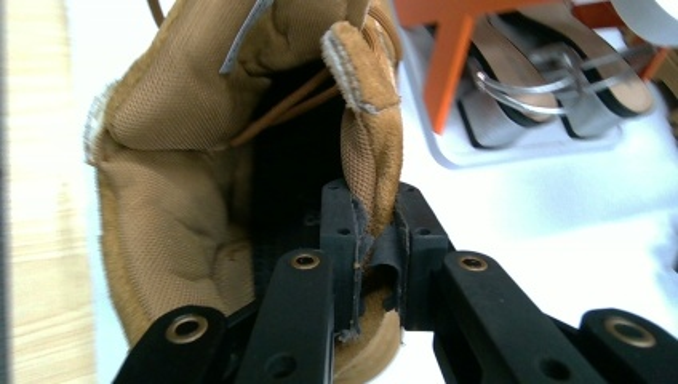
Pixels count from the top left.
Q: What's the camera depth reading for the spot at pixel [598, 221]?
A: around 13.2 in
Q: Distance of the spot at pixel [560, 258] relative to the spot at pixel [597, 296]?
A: around 1.9 in
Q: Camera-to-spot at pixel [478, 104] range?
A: around 11.4 in
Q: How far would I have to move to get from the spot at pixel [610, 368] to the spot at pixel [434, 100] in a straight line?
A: around 10.2 in
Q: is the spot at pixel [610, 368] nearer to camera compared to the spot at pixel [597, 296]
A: yes
